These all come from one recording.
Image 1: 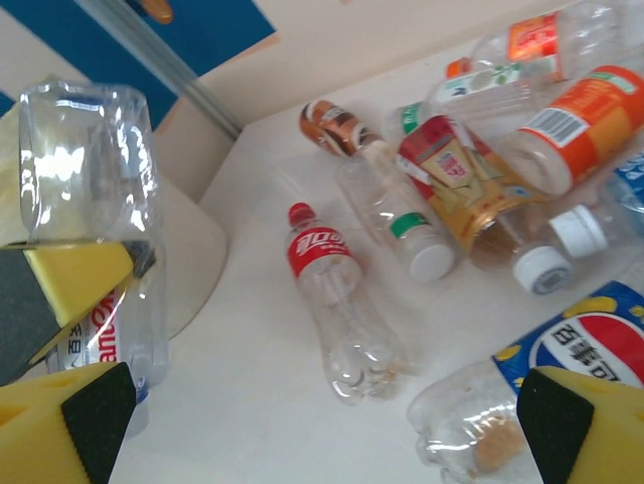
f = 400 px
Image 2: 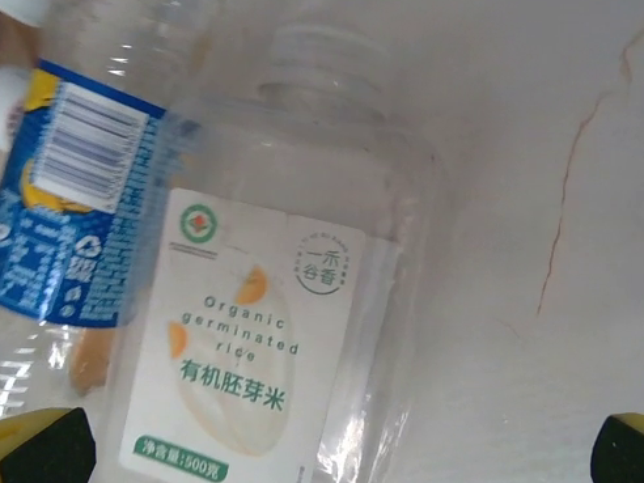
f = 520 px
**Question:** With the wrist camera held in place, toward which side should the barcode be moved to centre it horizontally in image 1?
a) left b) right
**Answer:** a)

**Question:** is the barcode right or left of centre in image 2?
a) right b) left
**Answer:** b)

